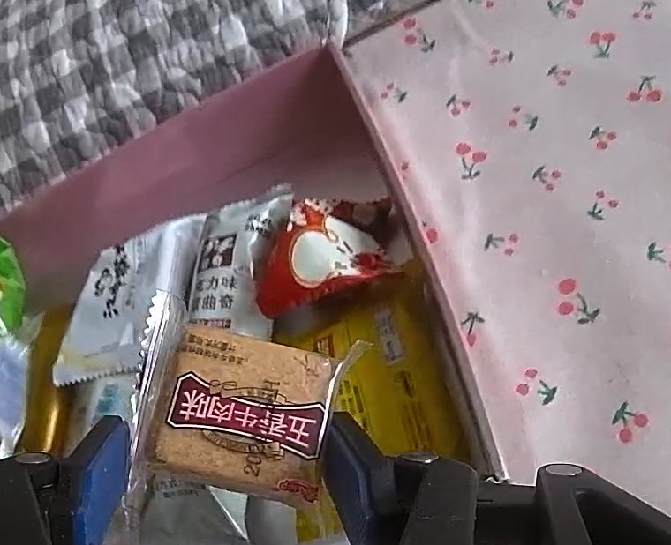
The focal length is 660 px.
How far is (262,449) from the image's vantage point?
0.127 metres

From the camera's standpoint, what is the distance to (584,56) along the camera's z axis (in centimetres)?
26.5

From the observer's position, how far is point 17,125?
0.329m

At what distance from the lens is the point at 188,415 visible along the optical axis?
12.8 cm

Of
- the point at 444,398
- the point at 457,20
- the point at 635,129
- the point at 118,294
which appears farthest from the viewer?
the point at 457,20

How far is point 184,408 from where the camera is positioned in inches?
5.07

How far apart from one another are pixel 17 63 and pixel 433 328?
0.944 feet

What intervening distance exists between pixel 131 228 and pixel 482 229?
0.568ft

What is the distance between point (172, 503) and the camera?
20.0 cm

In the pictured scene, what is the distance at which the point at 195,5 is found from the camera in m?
0.307

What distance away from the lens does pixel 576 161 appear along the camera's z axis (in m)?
0.242

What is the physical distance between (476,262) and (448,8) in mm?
133

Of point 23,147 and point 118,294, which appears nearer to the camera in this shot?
point 118,294

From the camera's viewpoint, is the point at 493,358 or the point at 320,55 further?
the point at 320,55

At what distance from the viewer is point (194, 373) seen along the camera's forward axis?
0.434 ft

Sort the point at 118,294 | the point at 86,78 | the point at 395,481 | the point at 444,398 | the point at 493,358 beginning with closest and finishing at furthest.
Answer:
the point at 395,481 < the point at 444,398 < the point at 493,358 < the point at 118,294 < the point at 86,78

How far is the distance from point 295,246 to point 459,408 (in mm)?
75

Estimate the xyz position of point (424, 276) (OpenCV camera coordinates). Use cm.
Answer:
(2.7, 0.1, 20.2)

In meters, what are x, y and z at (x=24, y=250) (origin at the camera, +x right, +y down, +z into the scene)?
(-0.159, -0.011, 0.312)

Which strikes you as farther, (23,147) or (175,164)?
(23,147)

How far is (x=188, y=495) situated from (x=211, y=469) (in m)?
0.084

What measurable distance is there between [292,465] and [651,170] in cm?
17.8

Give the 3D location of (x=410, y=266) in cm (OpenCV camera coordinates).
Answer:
(2.6, -0.2, 22.4)
